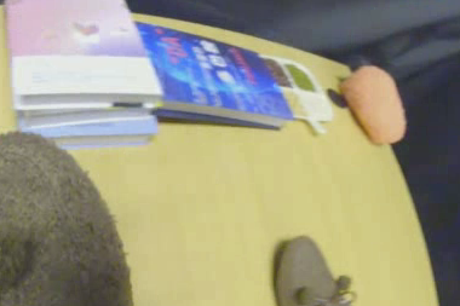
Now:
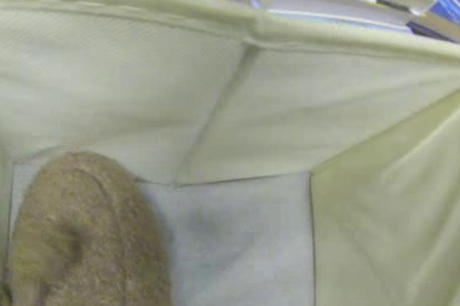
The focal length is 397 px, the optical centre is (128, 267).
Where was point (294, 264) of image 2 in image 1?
hidden
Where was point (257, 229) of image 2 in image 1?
hidden
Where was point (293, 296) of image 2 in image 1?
out of view
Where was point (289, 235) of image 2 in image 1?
hidden
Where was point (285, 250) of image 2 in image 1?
hidden
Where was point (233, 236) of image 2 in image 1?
out of view
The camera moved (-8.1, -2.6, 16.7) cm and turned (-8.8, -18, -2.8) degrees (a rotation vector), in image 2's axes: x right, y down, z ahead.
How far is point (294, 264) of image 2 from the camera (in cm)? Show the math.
Same point in image 1: hidden, so can't triangulate
Depth: about 21.7 cm
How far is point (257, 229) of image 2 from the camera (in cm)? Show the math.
Same point in image 1: hidden, so can't triangulate
Depth: about 21.8 cm
